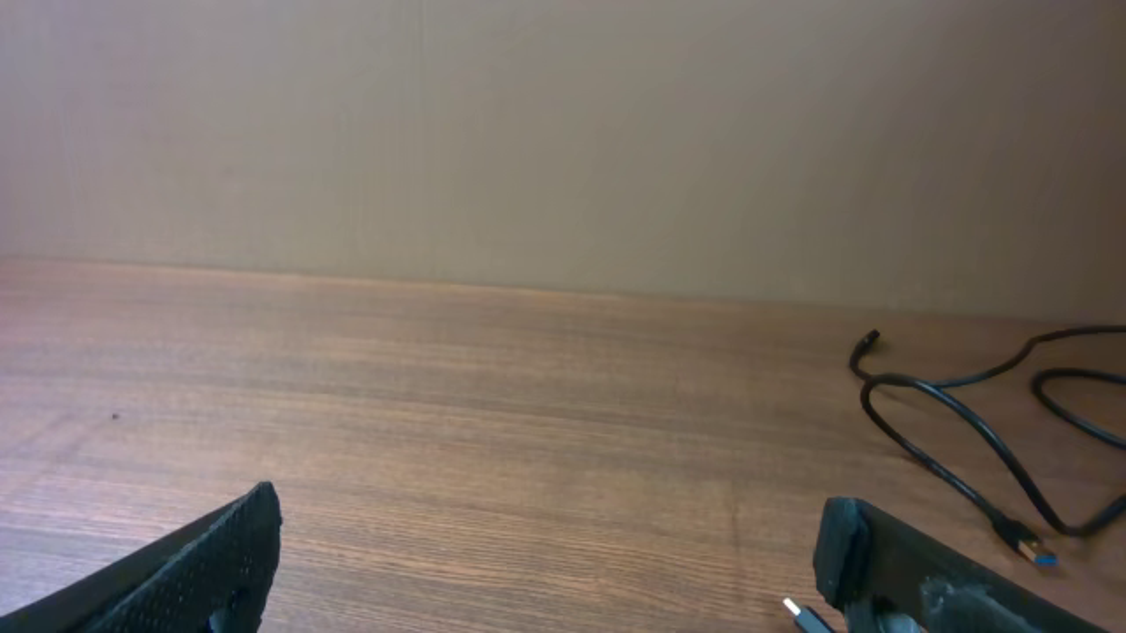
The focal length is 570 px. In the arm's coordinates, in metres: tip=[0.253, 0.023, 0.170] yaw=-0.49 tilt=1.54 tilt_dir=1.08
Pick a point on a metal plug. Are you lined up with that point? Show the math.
Metal plug: pixel (1038, 554)
Where the gripper would land if lowered straight down: below the image
Error right in the image: about 0.268 m
Error up in the image: about 0.153 m
Image right, in the arm's axes = (cos(yaw), sin(yaw)) = (cos(-0.49), sin(-0.49)) = (0.882, -0.471)
Image up, in the arm's axes = (-sin(yaw), cos(yaw)) = (0.471, 0.882)
Move = error right * image right + error up * image up = 0.268 * (0.882, -0.471) + 0.153 * (0.471, 0.882) = (0.308, 0.009) m
Goal = tip + move = (0.253, 0.023) + (0.308, 0.009) = (0.561, 0.032) m
Length of the move = sqrt(0.308^2 + 0.009^2) = 0.308 m
Lined up (within 0.02 m)? 0.308 >= 0.02, so no
